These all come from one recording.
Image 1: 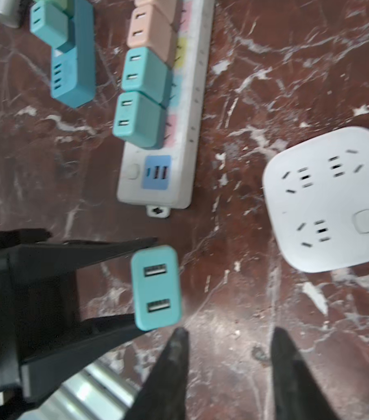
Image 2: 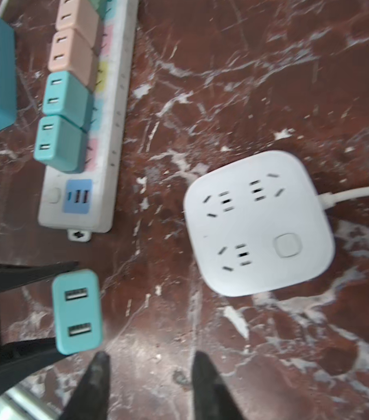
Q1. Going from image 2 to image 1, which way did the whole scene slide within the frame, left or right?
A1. right

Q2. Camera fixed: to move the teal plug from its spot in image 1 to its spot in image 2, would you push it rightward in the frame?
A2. no

